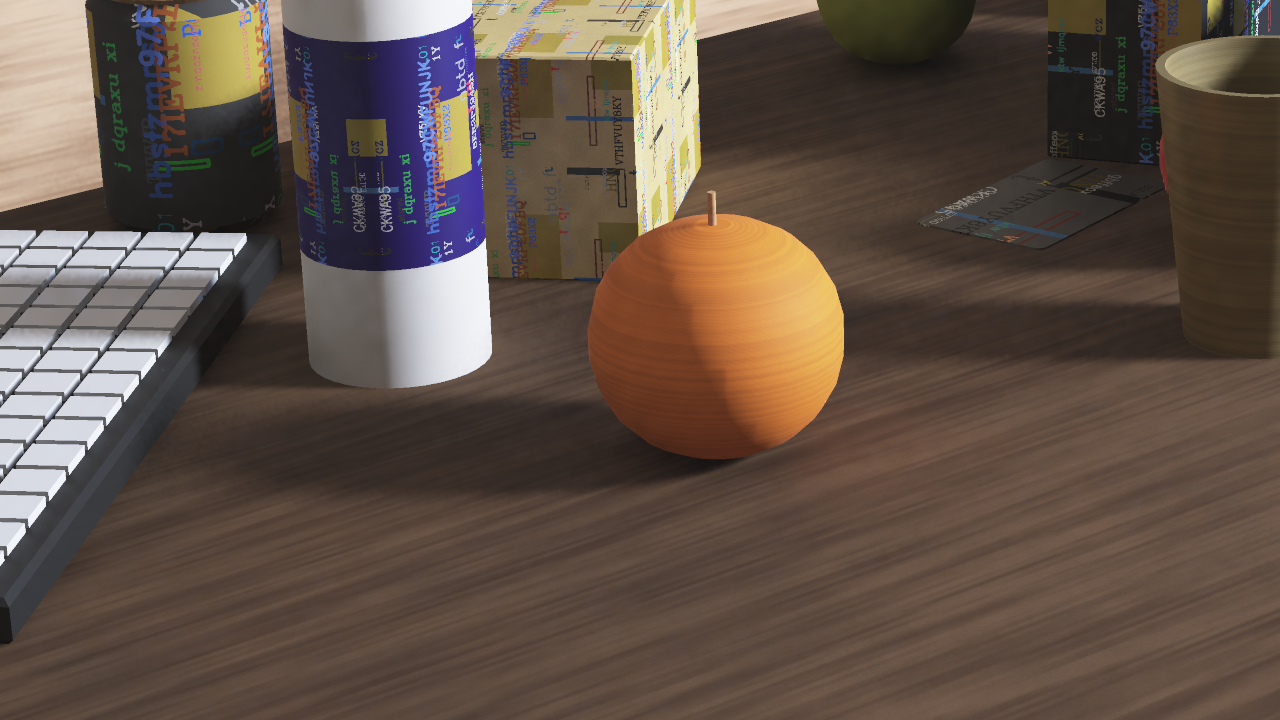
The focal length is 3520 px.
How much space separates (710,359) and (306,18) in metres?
0.177

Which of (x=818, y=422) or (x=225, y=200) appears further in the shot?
(x=225, y=200)

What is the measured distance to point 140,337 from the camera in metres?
1.130

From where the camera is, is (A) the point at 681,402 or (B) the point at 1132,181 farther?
(B) the point at 1132,181

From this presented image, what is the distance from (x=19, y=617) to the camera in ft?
3.158

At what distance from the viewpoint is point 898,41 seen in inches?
55.60

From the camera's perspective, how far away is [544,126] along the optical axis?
46.99 inches

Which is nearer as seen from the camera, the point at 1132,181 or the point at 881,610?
the point at 881,610

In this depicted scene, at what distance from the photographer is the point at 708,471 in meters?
1.053

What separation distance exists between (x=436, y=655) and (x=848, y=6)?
536 millimetres

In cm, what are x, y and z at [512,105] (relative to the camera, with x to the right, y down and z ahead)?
(-4.3, -8.6, 119.3)

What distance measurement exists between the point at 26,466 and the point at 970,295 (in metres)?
0.332

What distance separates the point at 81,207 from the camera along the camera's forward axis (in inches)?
51.52

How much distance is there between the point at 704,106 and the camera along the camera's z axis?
1396mm

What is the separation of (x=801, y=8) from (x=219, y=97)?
769mm

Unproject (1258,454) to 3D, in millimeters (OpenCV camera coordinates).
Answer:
(184, 28, 1048)

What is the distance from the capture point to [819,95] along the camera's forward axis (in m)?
1.404
